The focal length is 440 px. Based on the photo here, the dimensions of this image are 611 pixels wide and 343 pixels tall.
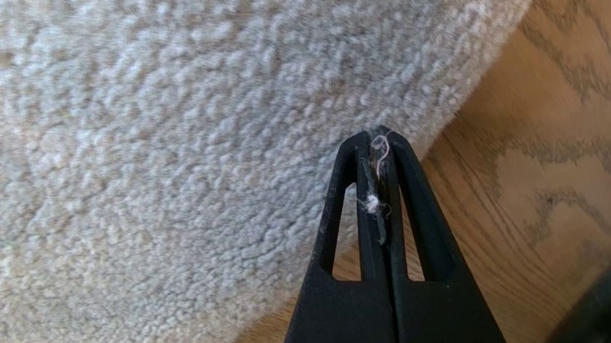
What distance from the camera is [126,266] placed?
159 mm

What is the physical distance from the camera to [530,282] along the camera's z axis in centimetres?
30.6

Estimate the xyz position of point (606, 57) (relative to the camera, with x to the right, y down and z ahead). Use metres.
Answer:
(0.158, -0.060, 0.216)

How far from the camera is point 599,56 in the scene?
0.21 metres

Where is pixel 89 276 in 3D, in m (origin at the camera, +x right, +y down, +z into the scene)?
(-0.076, 0.037, 0.159)

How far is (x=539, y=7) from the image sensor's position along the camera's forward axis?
0.18 m

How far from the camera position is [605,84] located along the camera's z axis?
0.23 m

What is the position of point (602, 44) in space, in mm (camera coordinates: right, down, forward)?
(152, -65, 211)

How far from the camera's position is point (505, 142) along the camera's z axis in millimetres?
222

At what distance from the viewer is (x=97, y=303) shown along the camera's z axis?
0.551 feet

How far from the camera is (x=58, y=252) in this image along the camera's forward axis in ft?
0.49

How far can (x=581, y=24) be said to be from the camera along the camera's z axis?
0.20 metres
